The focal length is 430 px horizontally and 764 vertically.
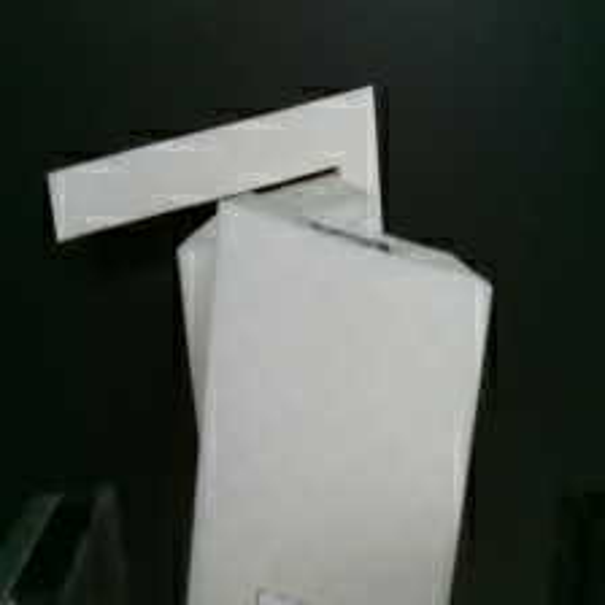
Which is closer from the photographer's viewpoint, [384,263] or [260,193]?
[384,263]

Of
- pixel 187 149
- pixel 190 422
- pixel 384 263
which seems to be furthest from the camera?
pixel 190 422

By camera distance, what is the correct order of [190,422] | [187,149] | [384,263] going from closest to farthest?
[384,263]
[187,149]
[190,422]

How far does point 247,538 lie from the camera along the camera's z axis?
0.316 feet

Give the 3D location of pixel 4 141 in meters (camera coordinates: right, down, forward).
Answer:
(-0.175, -0.051, 0.246)

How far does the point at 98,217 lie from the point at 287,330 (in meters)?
0.171

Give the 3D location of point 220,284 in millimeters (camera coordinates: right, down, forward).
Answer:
(-18, -2, 90)

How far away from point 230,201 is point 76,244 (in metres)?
0.203

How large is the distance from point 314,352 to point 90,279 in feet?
0.690

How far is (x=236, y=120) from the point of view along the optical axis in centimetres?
25.0

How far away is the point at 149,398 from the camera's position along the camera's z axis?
264mm

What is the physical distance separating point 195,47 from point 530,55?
0.196m

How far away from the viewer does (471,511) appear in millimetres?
279

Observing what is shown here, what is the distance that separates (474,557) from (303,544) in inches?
8.88

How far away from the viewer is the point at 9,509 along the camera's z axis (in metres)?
0.267

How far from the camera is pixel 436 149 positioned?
0.256 meters

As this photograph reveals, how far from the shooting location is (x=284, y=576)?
0.097 meters

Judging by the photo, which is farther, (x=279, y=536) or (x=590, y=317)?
(x=590, y=317)

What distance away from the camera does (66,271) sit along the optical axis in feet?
0.836

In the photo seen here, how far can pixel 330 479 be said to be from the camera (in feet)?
0.311

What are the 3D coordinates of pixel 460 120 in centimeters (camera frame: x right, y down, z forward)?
(9.1, -5.9, 25.5)

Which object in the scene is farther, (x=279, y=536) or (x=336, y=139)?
(x=336, y=139)

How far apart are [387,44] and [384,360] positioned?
18.4cm
